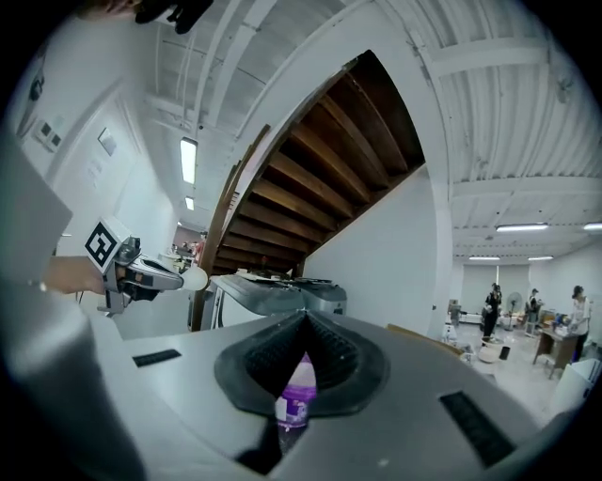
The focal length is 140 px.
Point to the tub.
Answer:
[296, 391]

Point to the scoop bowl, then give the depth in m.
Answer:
(195, 279), 0.239 m

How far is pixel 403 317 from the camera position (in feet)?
3.500

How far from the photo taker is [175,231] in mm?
3620

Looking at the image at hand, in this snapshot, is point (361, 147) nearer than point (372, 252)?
Yes

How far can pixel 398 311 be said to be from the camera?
111.7cm

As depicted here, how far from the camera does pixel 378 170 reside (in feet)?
4.020

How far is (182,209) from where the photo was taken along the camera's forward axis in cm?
366.0

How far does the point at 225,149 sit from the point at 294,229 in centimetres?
156.3

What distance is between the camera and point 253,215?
4.429 feet

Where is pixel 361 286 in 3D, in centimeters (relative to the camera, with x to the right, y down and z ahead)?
(62.9, 49.5, 144.9)

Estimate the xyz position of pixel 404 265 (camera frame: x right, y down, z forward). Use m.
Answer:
(0.972, 0.238, 1.192)

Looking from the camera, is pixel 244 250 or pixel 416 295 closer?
pixel 416 295

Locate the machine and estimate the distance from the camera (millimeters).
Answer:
(282, 291), 789 millimeters

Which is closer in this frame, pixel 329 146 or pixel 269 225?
pixel 329 146

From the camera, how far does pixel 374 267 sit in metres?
1.399

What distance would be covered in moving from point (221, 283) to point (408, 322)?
1.575 metres

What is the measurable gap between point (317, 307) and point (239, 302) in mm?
746

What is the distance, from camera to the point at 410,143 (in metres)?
1.030

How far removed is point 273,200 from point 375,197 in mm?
1160
